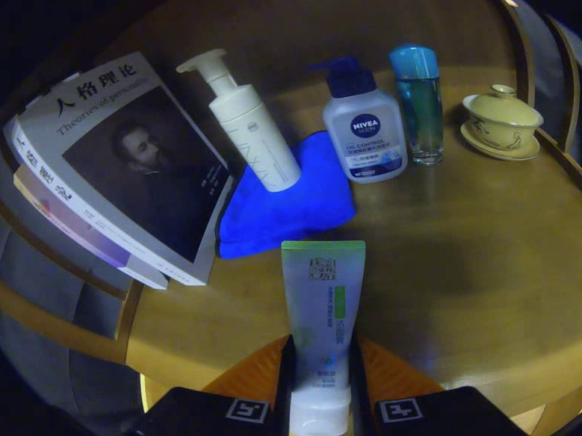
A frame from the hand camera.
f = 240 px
Operator: Between the white pump bottle at [250, 130] and the white-and-navy pump bottle at [364, 130], how far is it?
Options: 57 millimetres | 95 millimetres
Robot: 95 millimetres
Operator: What's the camera depth reading for the white pump bottle at [250, 130]?
Options: 200 millimetres | 815 millimetres | 99 millimetres | 404 millimetres
Robot: 200 millimetres
Operator: Is the spot at [326, 198] nearer to the point the photo was taken from than the white-and-navy pump bottle at [364, 130]?
Options: No | Yes
Robot: No
Operator: Please report the distance between the lens and the wooden tabletop at [485, 275].
Options: 597 millimetres | 275 millimetres | 126 millimetres
Robot: 126 millimetres
Operator: Estimate the real-world distance between the wooden tabletop at [485, 275] and the spot at [326, 198].
Options: 84 millimetres | 49 millimetres | 28 millimetres | 145 millimetres
Robot: 145 millimetres
Operator: Which one is closer up, the spot at [533, 201] or the spot at [193, 199]?
Options: the spot at [533, 201] | the spot at [193, 199]
Robot: the spot at [533, 201]
